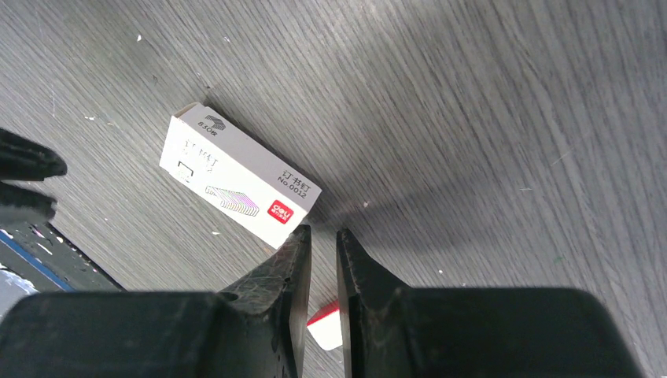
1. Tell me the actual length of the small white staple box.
Best guess, 5.9 centimetres.
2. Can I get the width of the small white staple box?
About 3.0 centimetres, judging by the image.
